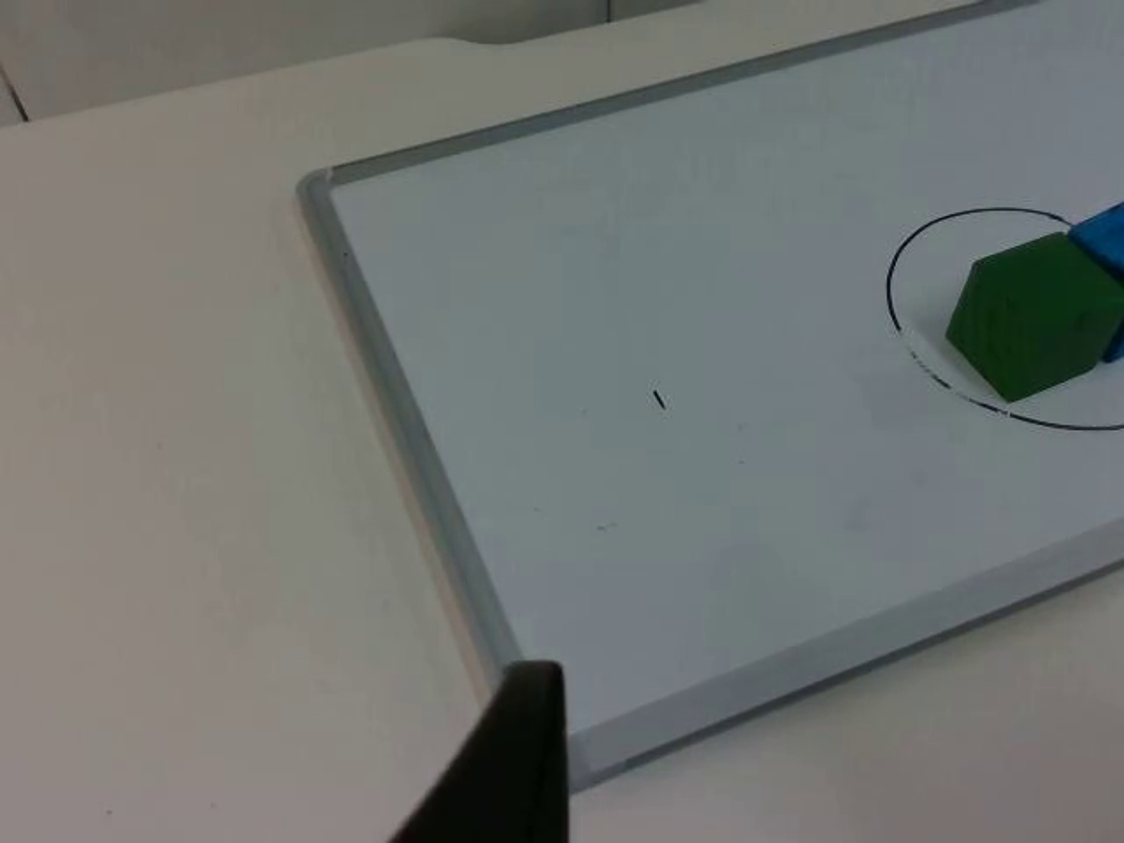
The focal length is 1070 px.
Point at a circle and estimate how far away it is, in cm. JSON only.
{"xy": [1008, 227], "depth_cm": 57.9}
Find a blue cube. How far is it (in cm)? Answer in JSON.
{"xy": [1091, 236], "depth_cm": 49.6}
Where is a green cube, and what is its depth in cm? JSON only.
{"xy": [1040, 311], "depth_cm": 47.1}
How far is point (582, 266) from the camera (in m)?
0.567
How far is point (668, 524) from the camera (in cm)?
46.0
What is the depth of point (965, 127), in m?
0.638
